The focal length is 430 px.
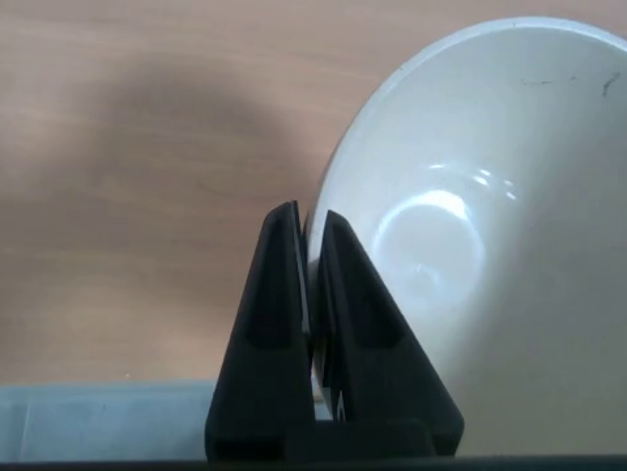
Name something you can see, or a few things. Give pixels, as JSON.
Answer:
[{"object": "deep bowl", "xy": [537, 236]}]

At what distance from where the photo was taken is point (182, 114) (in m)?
0.233

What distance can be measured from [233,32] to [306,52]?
49 mm

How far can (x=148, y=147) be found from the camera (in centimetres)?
21.8

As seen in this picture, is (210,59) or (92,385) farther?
(210,59)

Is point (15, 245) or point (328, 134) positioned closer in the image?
point (15, 245)

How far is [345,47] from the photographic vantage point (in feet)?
0.979

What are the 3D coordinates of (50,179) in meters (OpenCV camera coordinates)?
(-0.127, -0.027, 0.193)

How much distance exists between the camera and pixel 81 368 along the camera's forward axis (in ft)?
0.578

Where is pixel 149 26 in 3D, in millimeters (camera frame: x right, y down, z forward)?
(-98, -124, 246)

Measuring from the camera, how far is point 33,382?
0.557 feet

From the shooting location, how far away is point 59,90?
21.1 centimetres

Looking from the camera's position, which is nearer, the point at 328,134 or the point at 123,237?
the point at 123,237

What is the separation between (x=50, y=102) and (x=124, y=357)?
13.6 centimetres

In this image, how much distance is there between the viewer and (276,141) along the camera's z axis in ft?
0.817

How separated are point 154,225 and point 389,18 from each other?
0.242m

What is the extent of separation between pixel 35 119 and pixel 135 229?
0.076 m

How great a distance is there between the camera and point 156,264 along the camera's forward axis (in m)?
0.198
